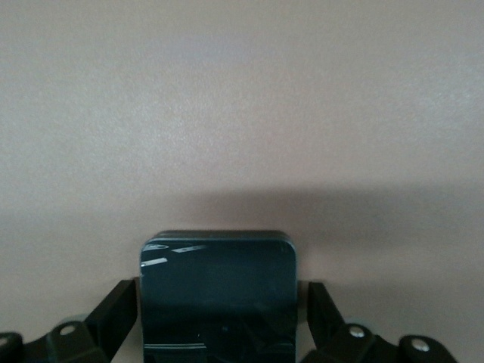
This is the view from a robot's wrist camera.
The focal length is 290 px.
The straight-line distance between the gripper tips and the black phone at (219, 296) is 3.1 centimeters.
